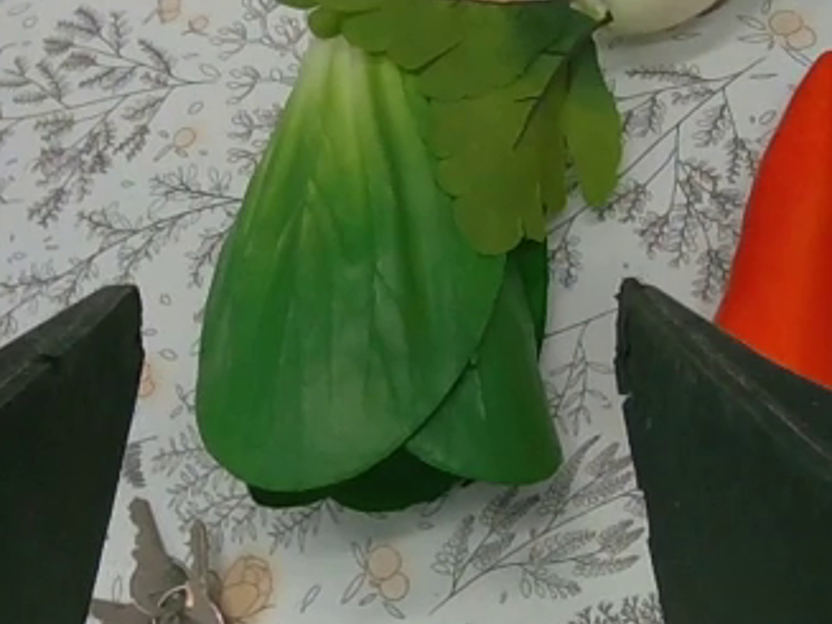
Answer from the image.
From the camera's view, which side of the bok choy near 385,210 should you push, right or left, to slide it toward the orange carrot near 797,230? left
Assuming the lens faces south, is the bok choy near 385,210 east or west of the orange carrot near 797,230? east
